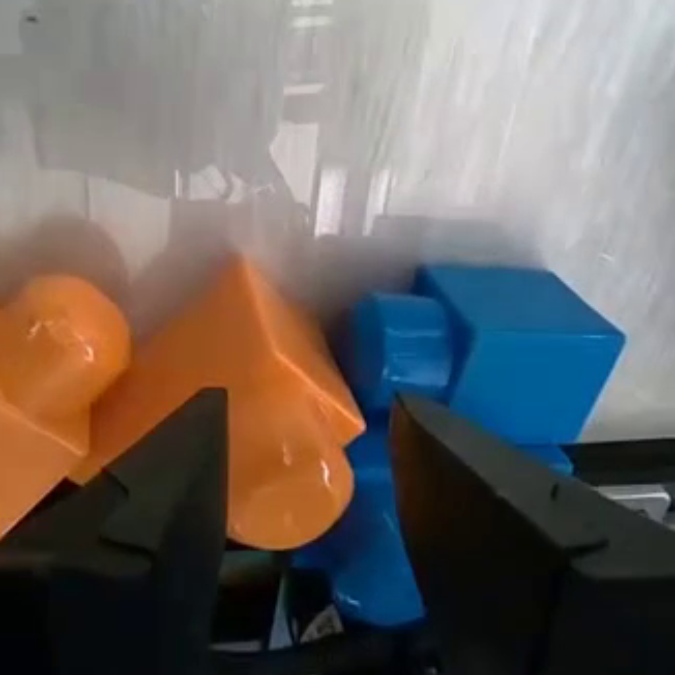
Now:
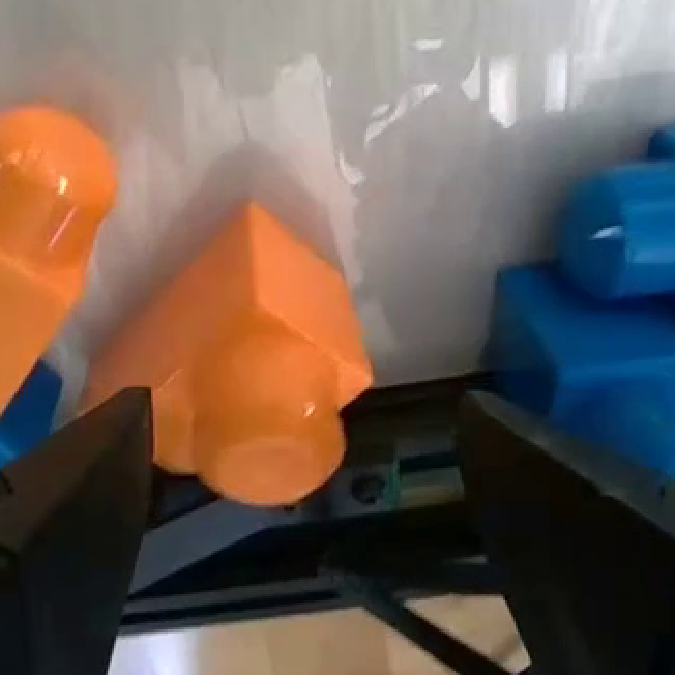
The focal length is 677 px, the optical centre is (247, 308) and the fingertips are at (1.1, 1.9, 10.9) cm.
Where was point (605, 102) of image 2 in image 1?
[384, 235]
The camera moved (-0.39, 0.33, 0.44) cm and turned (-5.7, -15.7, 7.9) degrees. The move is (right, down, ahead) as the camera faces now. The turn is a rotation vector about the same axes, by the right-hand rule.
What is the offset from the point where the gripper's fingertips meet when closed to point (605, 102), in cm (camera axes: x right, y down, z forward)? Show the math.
In image 1: (384, 235)
Lens distortion: small, but there's too little parallax to triangulate reliably
Estimated depth ≈ 13.6 cm
Right of the camera = (x − centre x) × depth ÷ focal length = (605 − 247) × 13.6 ÷ 677 = 7.2 cm
Down from the camera = (y − centre y) × depth ÷ focal length = (102 − 308) × 13.6 ÷ 677 = -4.1 cm
From the fingertips = (right, down, depth) − fingertips = (7.2, -4.1, 13.6) − (1.1, 1.9, 10.9) = (6.1, -6.0, 2.7) cm
Would the fingertips close on that exact spot? no
